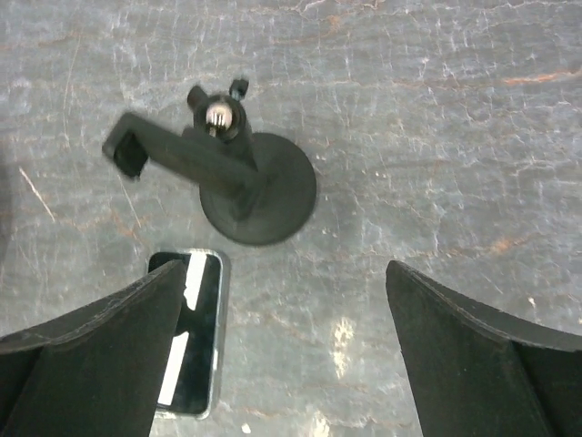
[INFO] closest to fingertips between the round-based holder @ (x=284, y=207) and the phone stand @ (x=255, y=177): phone stand
